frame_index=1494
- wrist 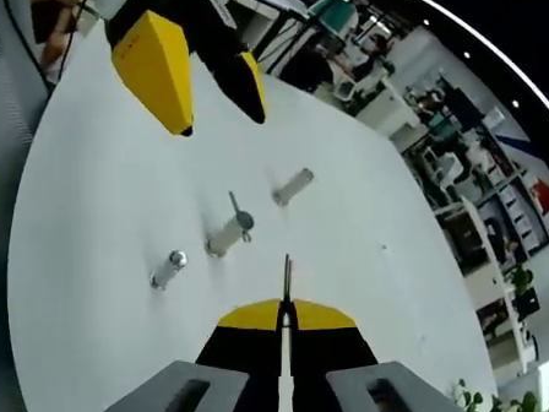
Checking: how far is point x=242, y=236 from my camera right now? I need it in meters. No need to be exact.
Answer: Point x=242, y=236 sits 0.2 m from the camera.
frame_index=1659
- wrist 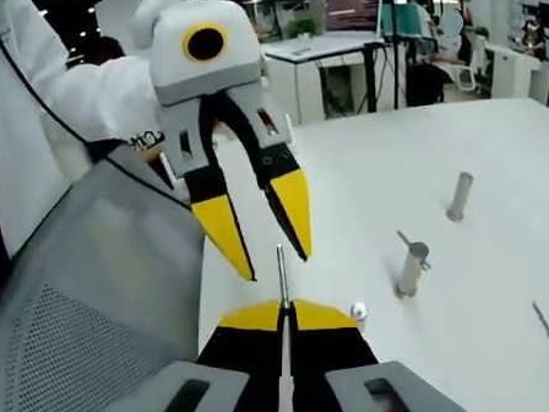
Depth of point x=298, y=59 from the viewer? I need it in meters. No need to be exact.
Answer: Along the camera's viewing axis, point x=298, y=59 is 0.5 m out.
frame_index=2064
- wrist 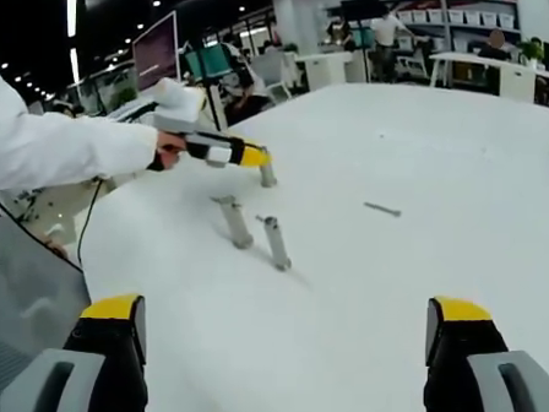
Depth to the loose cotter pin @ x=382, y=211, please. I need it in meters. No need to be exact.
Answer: In this image, the depth of the loose cotter pin @ x=382, y=211 is roughly 0.3 m.
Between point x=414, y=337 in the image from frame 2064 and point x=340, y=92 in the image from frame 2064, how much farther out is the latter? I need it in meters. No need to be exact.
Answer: Along the optical axis, point x=340, y=92 in the image from frame 2064 lies beyond point x=414, y=337 in the image from frame 2064 by 0.8 m.
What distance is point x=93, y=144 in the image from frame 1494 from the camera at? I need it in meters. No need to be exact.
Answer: Point x=93, y=144 in the image from frame 1494 has a depth from the camera of 0.2 m.
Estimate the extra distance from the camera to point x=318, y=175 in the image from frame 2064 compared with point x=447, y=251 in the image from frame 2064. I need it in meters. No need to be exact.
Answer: Subtracting the depth of point x=447, y=251 in the image from frame 2064 from that of point x=318, y=175 in the image from frame 2064 gives 0.2 m.
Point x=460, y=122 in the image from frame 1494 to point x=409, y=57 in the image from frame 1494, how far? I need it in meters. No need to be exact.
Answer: Taking depth into account, point x=460, y=122 in the image from frame 1494 and point x=409, y=57 in the image from frame 1494 are 2.7 m apart.
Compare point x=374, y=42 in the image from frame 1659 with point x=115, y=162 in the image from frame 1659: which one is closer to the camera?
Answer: Of point x=374, y=42 in the image from frame 1659 and point x=115, y=162 in the image from frame 1659, the camera is closer to point x=115, y=162 in the image from frame 1659.
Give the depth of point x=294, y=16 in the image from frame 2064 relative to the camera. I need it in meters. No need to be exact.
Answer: The photo places point x=294, y=16 in the image from frame 2064 at a depth of 4.8 m.
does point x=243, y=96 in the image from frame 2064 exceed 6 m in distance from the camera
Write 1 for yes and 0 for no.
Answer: 0
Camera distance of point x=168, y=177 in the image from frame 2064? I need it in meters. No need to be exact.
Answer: Measured from the camera, point x=168, y=177 in the image from frame 2064 is 0.6 m away.
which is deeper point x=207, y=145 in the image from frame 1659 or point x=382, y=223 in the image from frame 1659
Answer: Of the pair point x=207, y=145 in the image from frame 1659 and point x=382, y=223 in the image from frame 1659, the one farther out is point x=382, y=223 in the image from frame 1659.
